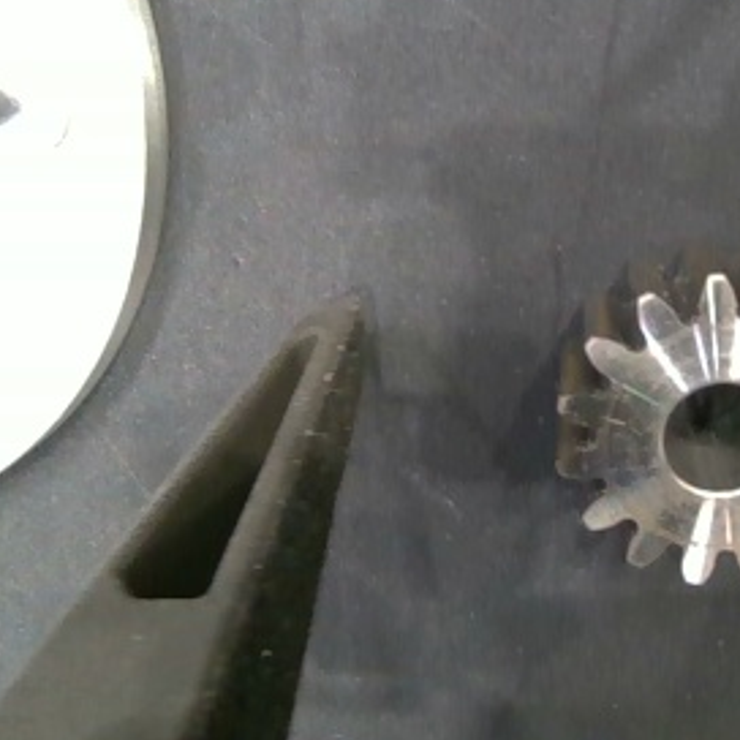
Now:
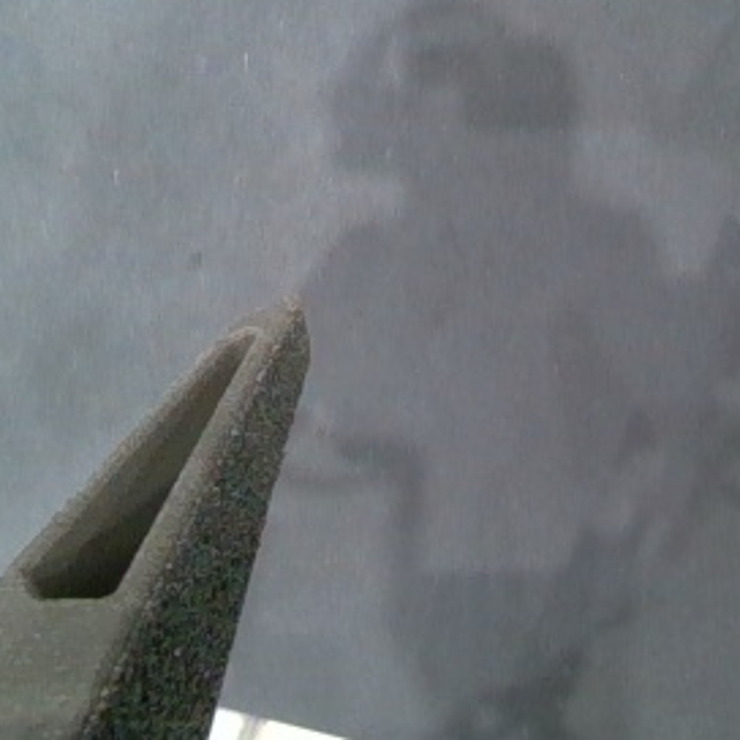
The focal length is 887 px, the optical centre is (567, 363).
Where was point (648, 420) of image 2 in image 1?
out of view
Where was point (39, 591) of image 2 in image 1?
on the gripper
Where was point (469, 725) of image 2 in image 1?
out of view
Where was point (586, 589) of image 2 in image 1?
out of view
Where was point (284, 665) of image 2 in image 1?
out of view
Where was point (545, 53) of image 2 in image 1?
out of view
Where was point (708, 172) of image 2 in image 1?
out of view
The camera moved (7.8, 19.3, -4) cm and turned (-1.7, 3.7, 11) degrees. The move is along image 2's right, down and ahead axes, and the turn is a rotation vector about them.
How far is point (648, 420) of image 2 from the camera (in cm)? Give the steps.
Match in image 1: out of view, so can't triangulate
Estimated depth ≈ 26.2 cm
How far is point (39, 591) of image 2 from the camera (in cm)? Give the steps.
Match in image 1: it moves with the camera, so can't triangulate
Estimated depth ≈ 7.8 cm
